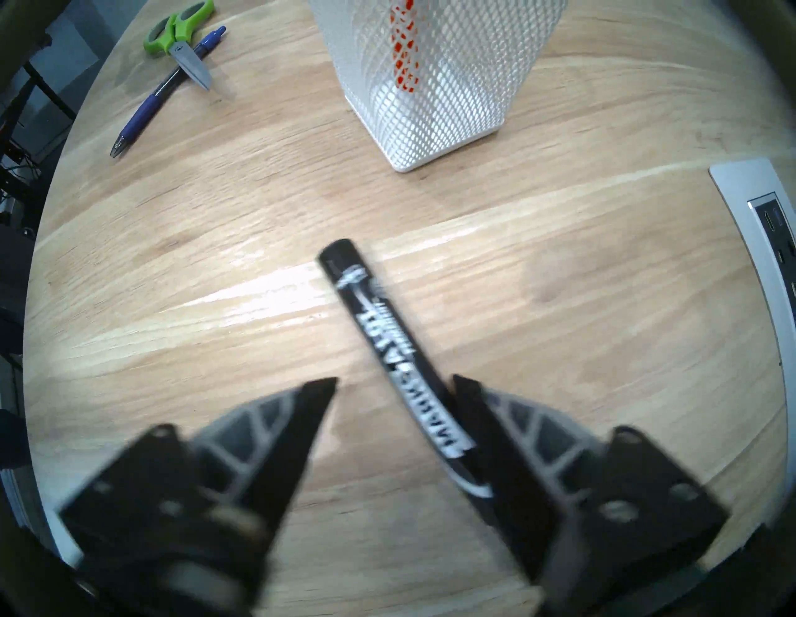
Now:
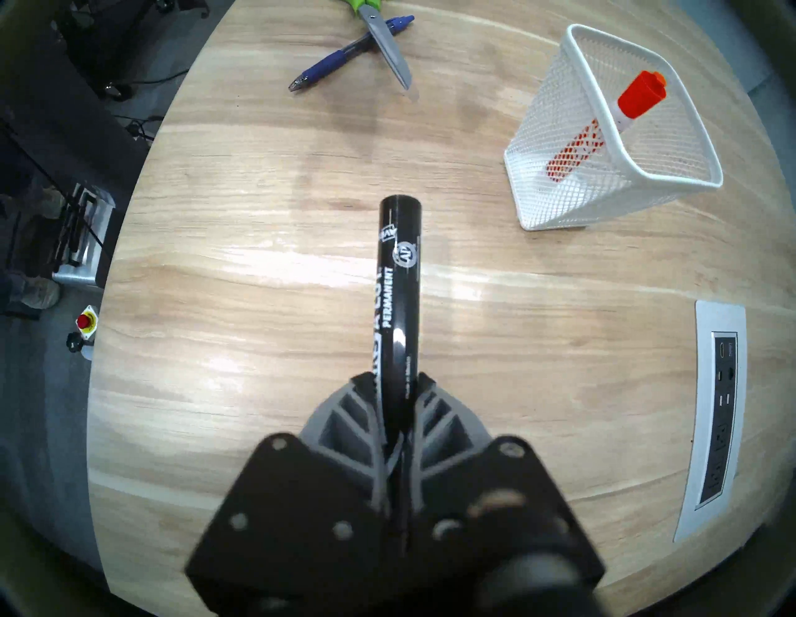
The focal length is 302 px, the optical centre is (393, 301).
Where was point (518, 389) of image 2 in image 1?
hidden
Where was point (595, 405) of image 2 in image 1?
[620, 380]
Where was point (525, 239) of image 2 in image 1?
[410, 184]
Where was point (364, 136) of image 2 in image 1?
[185, 161]
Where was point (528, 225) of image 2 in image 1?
[403, 166]
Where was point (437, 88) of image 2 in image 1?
[258, 74]
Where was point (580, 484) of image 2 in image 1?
hidden
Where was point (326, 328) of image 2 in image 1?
[177, 402]
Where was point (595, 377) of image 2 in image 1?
[601, 336]
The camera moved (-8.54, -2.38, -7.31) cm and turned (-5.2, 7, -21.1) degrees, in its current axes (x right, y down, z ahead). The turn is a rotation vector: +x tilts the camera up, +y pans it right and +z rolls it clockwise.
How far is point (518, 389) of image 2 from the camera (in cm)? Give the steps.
In image 1: hidden, so can't triangulate
Depth: about 20.6 cm
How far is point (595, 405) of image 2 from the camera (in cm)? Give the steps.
In image 1: (620, 380)
Lens distortion: too large to triangulate
Depth: about 21.3 cm
